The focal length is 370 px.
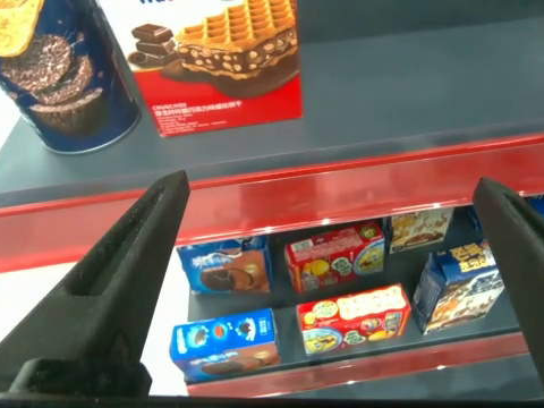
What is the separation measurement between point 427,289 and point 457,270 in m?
0.054

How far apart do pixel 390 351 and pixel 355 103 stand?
1.189 feet

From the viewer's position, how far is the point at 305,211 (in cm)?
21.7

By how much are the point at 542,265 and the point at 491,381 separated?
0.510 m

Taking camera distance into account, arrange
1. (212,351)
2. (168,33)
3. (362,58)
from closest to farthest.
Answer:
1. (168,33)
2. (362,58)
3. (212,351)

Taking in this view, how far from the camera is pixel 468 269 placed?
1.278 feet

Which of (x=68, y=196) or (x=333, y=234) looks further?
(x=333, y=234)

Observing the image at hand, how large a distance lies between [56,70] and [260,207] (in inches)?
5.01

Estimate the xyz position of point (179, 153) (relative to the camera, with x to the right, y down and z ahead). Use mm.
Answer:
(-54, -30, 223)

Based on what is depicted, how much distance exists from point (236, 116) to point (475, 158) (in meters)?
0.144

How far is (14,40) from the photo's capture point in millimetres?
186

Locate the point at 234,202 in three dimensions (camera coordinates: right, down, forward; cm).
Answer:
(-2.1, -0.1, 21.2)

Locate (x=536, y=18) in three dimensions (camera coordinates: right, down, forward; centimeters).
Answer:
(22.4, -15.7, 29.6)

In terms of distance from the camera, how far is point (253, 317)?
0.450 meters

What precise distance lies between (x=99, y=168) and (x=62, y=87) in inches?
1.80

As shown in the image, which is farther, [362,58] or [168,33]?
[362,58]

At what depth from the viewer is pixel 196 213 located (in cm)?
21.5

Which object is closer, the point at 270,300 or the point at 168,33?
the point at 168,33

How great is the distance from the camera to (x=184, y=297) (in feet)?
1.882

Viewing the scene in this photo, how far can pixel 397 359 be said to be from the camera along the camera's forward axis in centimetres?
47.7

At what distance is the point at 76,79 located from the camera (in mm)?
206

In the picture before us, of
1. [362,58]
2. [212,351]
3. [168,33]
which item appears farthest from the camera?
[212,351]

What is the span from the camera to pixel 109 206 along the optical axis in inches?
8.38
